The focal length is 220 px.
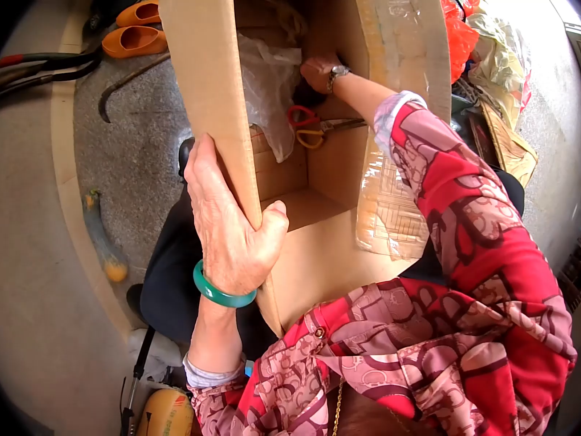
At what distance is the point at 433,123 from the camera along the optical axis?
0.17 m

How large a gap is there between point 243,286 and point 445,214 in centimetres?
17.6

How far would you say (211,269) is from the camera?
180mm

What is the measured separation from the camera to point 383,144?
23.0 centimetres

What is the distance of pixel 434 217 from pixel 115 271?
94.1 centimetres

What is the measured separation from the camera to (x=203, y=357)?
21.7cm

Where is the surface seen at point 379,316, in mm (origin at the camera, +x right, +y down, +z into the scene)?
(78, 87, 173)

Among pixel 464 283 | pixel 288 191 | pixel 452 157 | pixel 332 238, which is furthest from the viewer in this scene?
pixel 288 191

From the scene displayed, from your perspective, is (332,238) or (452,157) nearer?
(452,157)

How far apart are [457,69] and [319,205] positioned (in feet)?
1.65

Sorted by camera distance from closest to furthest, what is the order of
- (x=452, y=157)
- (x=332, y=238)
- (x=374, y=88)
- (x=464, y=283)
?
(x=464, y=283) < (x=452, y=157) < (x=374, y=88) < (x=332, y=238)

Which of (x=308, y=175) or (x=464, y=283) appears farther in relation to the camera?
(x=308, y=175)

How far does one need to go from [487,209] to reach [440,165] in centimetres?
5.8

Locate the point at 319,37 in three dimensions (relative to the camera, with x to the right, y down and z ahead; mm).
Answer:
(58, -400, 373)

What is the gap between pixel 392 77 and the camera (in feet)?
0.86

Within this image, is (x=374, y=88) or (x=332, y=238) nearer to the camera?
(x=374, y=88)

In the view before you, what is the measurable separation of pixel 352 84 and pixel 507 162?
0.45 m

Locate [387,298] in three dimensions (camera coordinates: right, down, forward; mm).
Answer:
(87, 73, 180)

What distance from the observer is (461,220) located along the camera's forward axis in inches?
5.21

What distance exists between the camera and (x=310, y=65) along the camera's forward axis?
0.33 m

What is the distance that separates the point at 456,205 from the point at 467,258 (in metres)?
0.04

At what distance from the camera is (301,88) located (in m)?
0.44

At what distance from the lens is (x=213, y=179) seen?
0.16 metres
